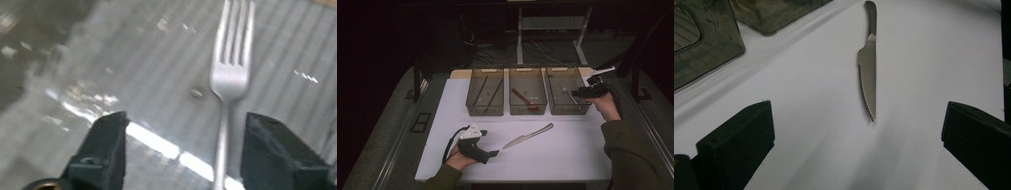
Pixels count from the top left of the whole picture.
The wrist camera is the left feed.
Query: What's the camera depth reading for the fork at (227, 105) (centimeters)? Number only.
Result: 19.9
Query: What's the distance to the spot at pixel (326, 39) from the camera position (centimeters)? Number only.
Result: 22.5
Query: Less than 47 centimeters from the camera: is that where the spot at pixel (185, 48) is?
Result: yes
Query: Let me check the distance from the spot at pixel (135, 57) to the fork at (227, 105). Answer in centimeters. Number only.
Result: 7.1
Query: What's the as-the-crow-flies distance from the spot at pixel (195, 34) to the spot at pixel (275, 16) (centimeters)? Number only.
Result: 6.0
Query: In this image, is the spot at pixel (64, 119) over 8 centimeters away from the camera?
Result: yes
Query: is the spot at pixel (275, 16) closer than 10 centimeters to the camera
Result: no
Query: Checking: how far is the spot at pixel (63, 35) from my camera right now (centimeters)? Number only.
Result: 23.3
